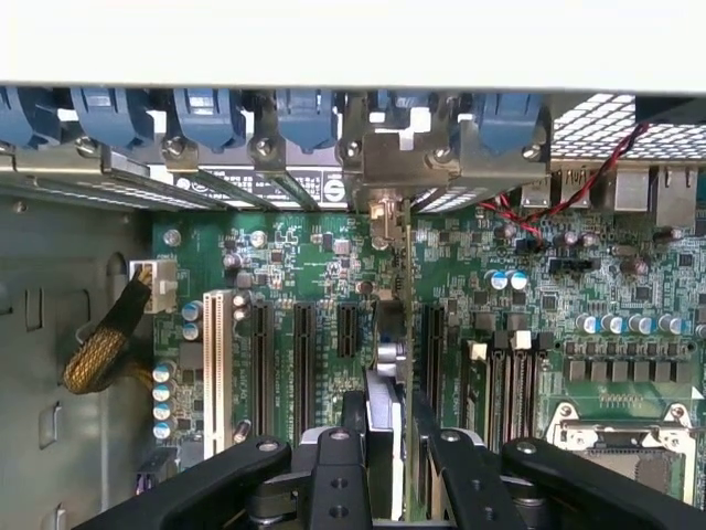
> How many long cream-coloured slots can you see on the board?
One
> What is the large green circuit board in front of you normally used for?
Connecting a computer's components
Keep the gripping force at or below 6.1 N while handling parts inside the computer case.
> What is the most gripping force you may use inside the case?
6.1 N
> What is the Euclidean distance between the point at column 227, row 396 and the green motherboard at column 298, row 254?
about 76 millimetres
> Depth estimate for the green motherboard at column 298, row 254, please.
about 210 millimetres
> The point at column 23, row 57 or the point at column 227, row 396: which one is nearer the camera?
the point at column 23, row 57
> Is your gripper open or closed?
It is partly open, with a gap between its fingers.
